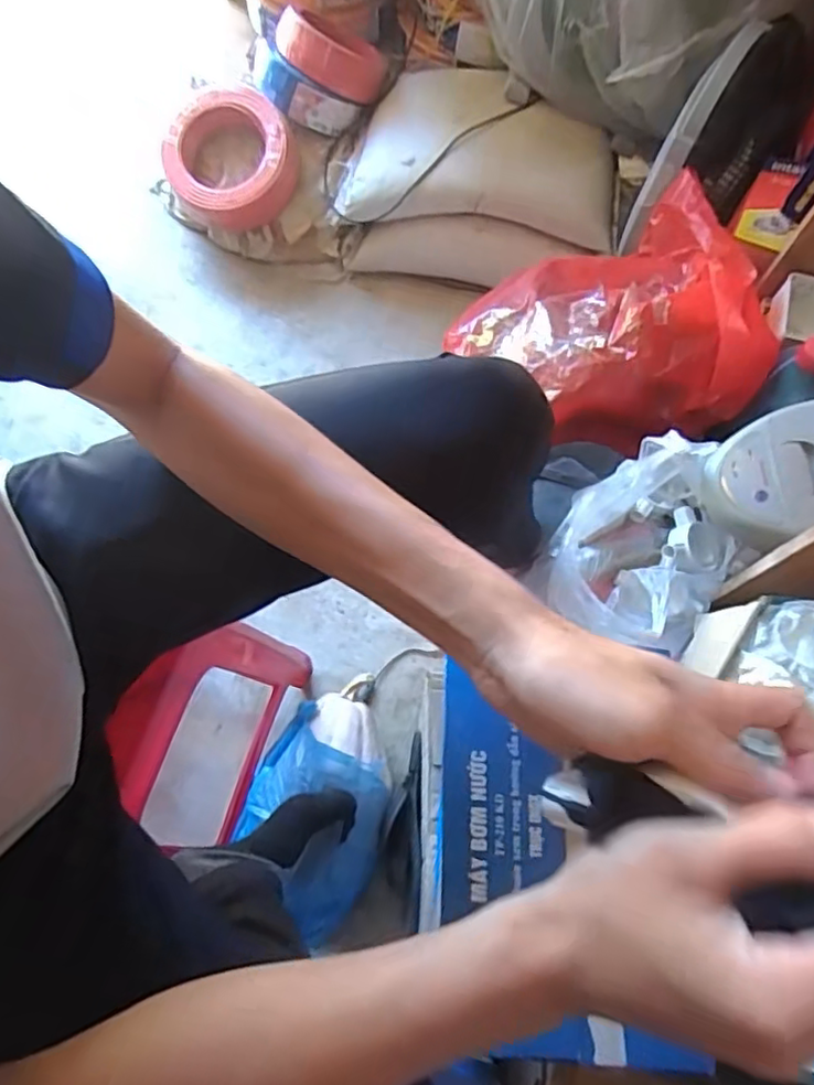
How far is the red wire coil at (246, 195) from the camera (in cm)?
134.1
